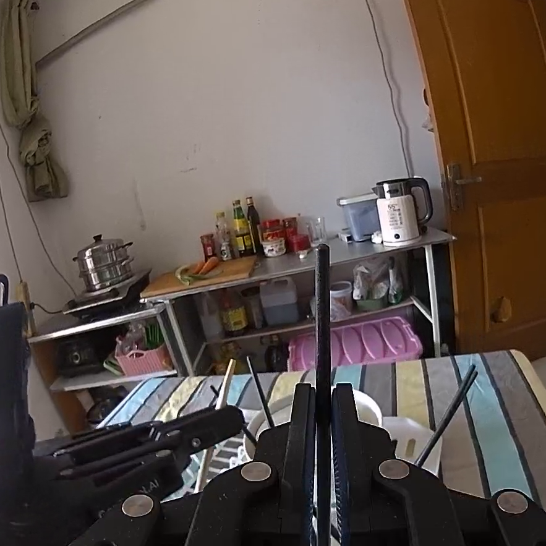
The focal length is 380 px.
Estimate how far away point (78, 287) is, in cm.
171.2
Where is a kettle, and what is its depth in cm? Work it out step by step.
Pixel: (402, 224)
Edges: (399, 178), (410, 241)
Apparent size = sqrt((410 - 399)^2 + (241 - 178)^2) = 64 px
Physical size ≈ 23.3 cm
Depth = focal length * physical size / apparent size = 380 * 23.3 / 64 = 138.3 cm
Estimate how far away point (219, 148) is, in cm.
162.0
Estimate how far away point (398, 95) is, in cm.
159.8
